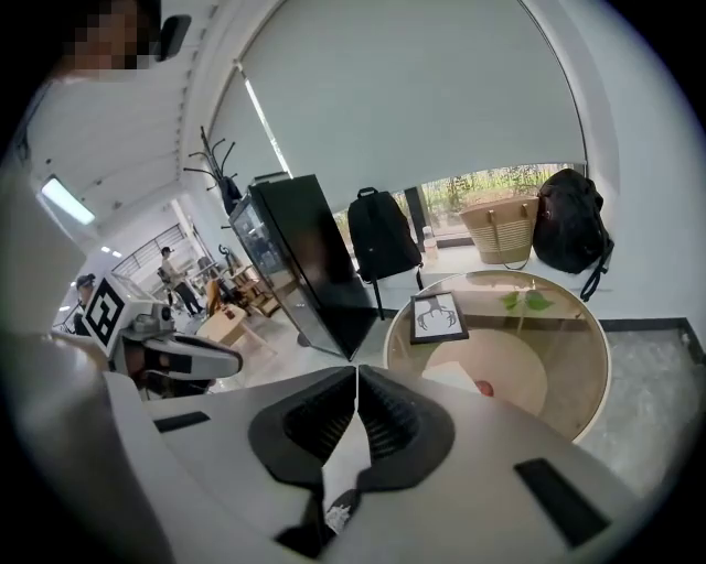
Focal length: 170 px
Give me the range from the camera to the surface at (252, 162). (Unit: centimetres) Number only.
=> 133.4
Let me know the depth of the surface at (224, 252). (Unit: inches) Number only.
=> 96.0
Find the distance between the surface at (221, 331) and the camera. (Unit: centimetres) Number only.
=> 113.0
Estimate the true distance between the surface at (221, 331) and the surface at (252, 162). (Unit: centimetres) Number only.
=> 163.7
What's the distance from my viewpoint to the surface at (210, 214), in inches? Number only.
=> 89.2
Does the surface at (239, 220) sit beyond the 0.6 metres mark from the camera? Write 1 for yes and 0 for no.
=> 1
